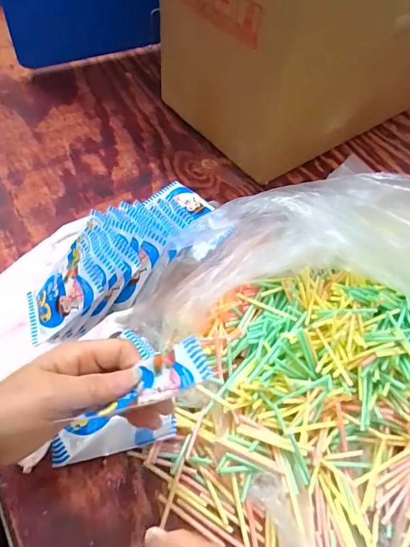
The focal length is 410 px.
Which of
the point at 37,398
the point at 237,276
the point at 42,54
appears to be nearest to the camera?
the point at 37,398

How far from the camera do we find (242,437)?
0.373m

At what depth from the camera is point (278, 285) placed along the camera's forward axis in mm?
426

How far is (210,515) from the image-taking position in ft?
1.179

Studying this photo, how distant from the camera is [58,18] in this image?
67.1 centimetres

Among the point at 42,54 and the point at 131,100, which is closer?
the point at 131,100

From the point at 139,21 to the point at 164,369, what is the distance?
2.176ft

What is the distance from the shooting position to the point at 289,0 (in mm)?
382

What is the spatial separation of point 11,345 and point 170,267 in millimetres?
176

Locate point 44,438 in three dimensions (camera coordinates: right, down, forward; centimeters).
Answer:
(-11.7, 12.0, 32.3)

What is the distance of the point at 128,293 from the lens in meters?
0.434

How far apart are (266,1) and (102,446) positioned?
17.94 inches

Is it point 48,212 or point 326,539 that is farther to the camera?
point 48,212

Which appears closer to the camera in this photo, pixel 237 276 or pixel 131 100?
pixel 237 276

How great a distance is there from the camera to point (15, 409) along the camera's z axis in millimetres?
283

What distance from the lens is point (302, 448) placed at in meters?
0.363

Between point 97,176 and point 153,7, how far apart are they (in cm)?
35.0

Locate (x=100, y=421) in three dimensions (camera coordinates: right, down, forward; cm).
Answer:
(-9.2, 12.9, 38.5)

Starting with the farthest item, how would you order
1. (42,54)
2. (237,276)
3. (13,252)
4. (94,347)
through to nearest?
(42,54) > (13,252) > (237,276) > (94,347)

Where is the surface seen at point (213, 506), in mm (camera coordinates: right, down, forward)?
(8, 190, 363)

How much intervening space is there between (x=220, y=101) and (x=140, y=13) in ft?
0.853

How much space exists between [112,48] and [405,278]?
70.7cm

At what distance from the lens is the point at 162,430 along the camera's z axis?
1.228 feet
